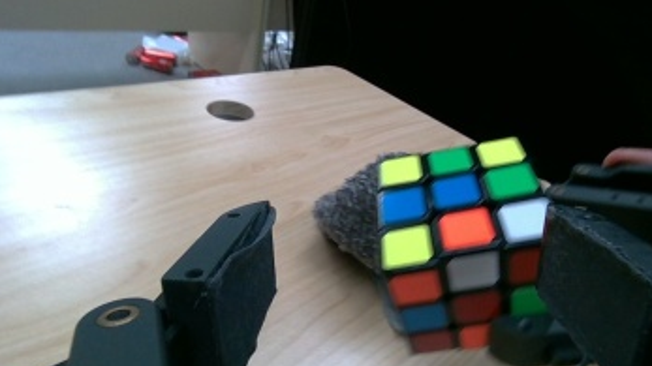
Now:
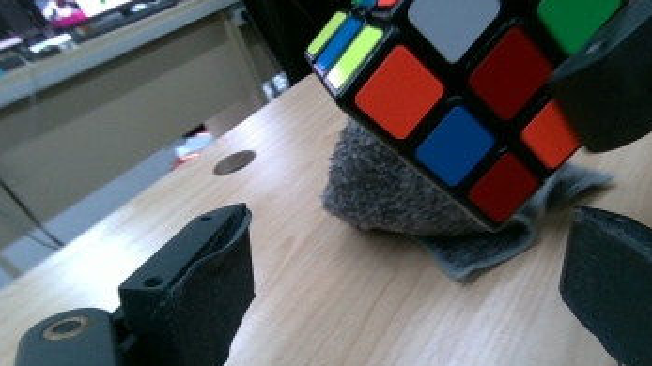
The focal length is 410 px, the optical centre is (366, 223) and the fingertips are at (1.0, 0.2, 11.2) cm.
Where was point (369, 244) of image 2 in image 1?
[331, 260]
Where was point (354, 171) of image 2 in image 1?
[361, 202]
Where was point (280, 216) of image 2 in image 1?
[260, 190]
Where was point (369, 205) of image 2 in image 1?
[357, 234]
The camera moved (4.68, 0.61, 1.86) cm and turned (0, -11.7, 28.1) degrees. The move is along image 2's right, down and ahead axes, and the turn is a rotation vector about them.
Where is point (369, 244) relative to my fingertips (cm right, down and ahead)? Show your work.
Match in image 1: (331, 260)
Lens distortion: small
Without the rotation = (331, 260) rotated by (0, 11.7, -28.1) degrees = (434, 252)
Shift in x = 434 − 369 = 65 px
Pixels from centre = 434 − 366 = 68 px
Depth = (focal length × move right − pixels from centre × move ahead) / shift = (410 × 4.68 − 68 × 1.86) / 65 = (1918.8 − 126.48) / 65 = 1792.32 / 65 = 27.6 cm
Right of the camera = (x − centre x) × depth / focal length = (369 − 366) × 27.6 / 410 = 0.2 cm
Down from the camera = (y − centre y) × depth / focal length = (244 − 223) × 27.6 / 410 = 1.4 cm
From the fingertips = (right, down, depth) − fingertips = (0.2, 1.4, 27.6) − (1.0, 0.2, 11.2) = (-0.8, 1.2, 16.4) cm
If I closed now, would that point be between the fingertips? no
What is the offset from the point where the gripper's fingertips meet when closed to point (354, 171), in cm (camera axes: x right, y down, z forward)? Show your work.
Match in image 1: (361, 202)
Lens distortion: small
Without the rotation = (361, 202) rotated by (0, 11.7, -28.1) degrees = (433, 186)
Shift in x = 433 − 354 = 79 px
Pixels from centre = 433 − 366 = 67 px
Depth = (focal length × move right − pixels from centre × move ahead) / shift = (410 × 4.68 − 67 × 1.86) / 79 = (1918.8 − 124.62) / 79 = 1794.18 / 79 = 22.7 cm
Right of the camera = (x − centre x) × depth / focal length = (354 − 366) × 22.7 / 410 = -0.7 cm
Down from the camera = (y − centre y) × depth / focal length = (171 − 223) × 22.7 / 410 = -2.9 cm
From the fingertips = (right, down, depth) − fingertips = (-0.7, -2.9, 22.7) − (1.0, 0.2, 11.2) = (-1.7, -3.1, 11.5) cm
If I closed now, would that point be between the fingertips? no
